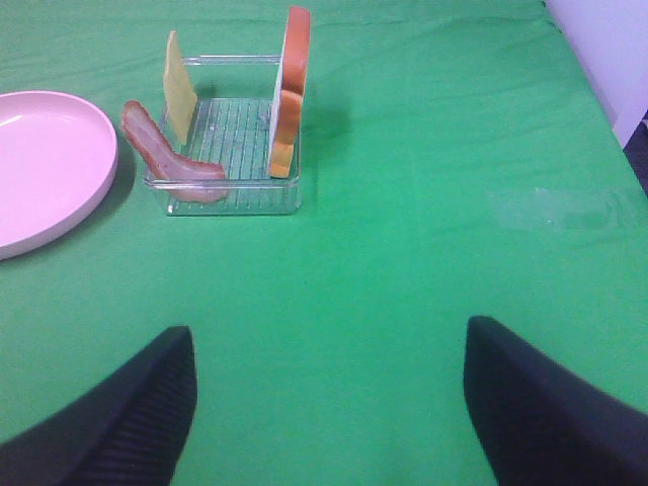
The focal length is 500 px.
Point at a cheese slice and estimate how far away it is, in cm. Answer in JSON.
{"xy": [180, 96], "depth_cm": 51.8}
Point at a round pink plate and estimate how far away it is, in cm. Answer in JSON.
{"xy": [57, 139], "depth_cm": 51.8}
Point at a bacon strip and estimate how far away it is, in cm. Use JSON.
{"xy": [169, 166], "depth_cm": 44.8}
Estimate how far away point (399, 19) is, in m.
0.683
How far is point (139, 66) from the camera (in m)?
0.612
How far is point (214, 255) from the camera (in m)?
0.436
